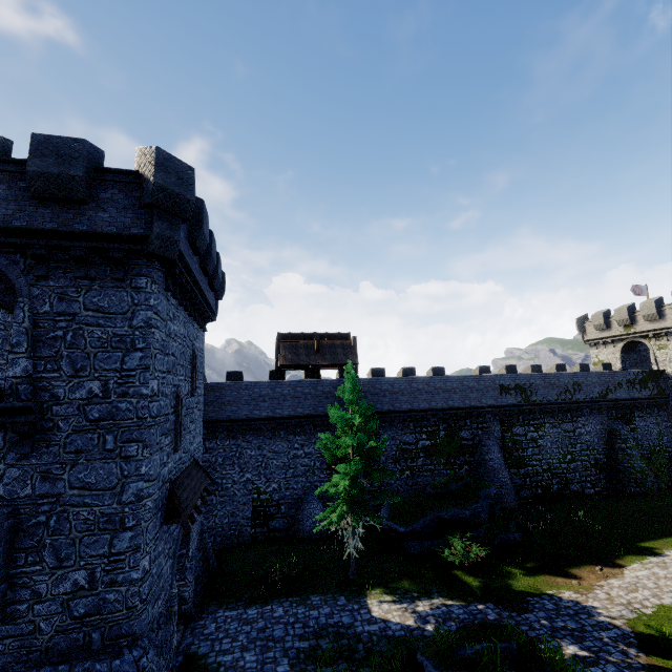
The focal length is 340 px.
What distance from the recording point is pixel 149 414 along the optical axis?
9977 millimetres

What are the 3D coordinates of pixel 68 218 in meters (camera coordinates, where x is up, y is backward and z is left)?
(3.39, -9.74, 7.75)

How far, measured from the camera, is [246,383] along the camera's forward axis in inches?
929

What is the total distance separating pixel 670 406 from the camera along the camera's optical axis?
31.8m

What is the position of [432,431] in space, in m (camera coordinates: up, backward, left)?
(-7.52, -26.58, -7.60)

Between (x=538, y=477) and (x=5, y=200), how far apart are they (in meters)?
35.6

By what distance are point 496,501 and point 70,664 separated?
25439 millimetres

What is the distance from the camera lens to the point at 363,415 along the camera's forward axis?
1733 centimetres

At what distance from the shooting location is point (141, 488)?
954cm

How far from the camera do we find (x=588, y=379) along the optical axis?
98.7ft

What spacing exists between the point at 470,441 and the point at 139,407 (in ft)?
81.7

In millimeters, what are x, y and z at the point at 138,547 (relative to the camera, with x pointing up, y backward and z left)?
(-5854, -9297, 5476)

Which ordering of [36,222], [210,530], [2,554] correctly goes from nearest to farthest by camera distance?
[2,554] → [36,222] → [210,530]

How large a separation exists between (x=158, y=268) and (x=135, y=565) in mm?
8595

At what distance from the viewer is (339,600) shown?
49.5 feet

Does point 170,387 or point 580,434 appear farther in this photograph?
point 580,434

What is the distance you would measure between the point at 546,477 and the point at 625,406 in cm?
1082

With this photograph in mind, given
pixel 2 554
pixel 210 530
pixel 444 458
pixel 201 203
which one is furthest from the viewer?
pixel 444 458

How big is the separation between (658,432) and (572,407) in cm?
998

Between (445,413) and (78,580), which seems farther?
(445,413)

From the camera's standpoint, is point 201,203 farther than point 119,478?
Yes

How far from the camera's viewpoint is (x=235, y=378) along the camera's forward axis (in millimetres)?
27656

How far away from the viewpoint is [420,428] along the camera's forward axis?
2639 centimetres
